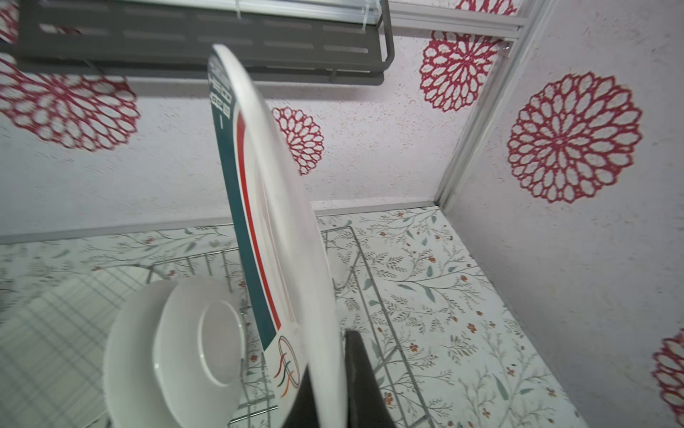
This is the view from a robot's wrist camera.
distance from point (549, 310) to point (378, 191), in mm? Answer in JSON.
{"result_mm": 444}
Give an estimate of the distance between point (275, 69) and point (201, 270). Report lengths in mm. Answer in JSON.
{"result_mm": 391}
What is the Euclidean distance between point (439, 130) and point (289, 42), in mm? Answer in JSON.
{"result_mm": 409}
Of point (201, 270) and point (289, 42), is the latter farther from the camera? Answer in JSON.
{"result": false}
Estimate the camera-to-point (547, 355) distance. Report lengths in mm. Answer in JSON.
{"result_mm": 480}
